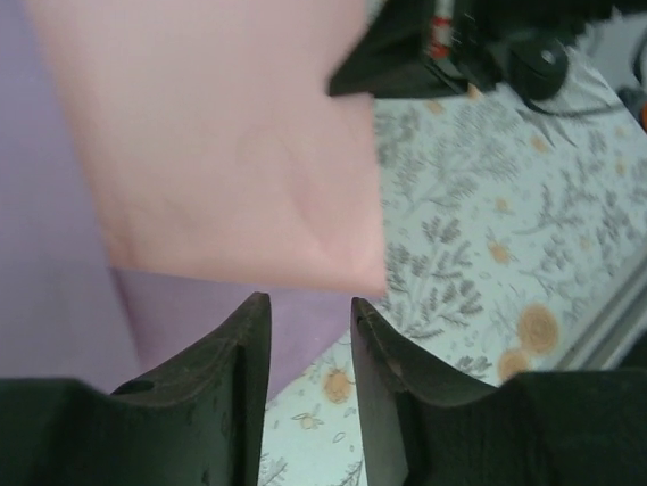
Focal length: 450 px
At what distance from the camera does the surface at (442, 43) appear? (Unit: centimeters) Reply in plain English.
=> In camera coordinates, the surface at (442, 43) has a depth of 22.1 centimeters.
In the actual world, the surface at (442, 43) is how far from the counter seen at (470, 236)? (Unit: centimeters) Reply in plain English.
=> Straight-line distance, the surface at (442, 43) to the counter seen at (470, 236): 17.2 centimeters.
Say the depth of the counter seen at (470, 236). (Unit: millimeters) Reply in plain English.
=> The counter seen at (470, 236) has a depth from the camera of 355 millimeters.
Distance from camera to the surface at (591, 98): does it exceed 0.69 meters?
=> nope
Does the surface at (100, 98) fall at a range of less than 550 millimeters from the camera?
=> yep
